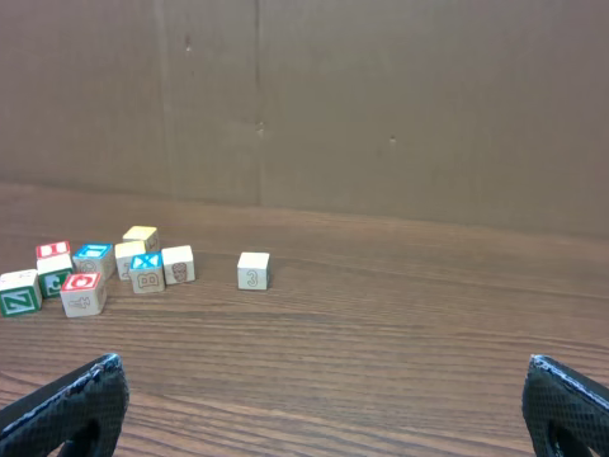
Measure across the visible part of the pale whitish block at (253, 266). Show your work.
Physical size ~ 3.8 cm
Edges: (253, 253), (253, 288)
Apparent size = 288 - 253 = 35 px
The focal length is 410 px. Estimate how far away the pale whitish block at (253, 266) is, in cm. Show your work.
Depth = focal length * physical size / apparent size = 410 * 3.8 / 35 = 44.5 cm
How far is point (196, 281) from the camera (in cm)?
45.5
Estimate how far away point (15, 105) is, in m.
0.649
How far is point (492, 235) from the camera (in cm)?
59.1
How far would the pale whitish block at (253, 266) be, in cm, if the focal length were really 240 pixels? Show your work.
Depth = focal length * physical size / apparent size = 240 * 3.8 / 35 = 26.1 cm
